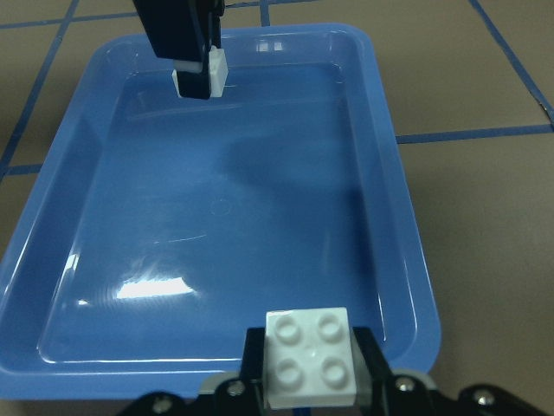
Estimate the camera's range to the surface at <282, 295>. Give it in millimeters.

265 mm

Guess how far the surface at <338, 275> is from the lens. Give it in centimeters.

27.1 cm

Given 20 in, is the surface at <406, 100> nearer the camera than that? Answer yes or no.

yes

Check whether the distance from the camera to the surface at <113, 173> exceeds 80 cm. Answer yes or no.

no

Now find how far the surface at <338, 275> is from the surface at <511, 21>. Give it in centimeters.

36.2 cm

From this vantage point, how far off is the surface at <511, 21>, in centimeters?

43.2 cm

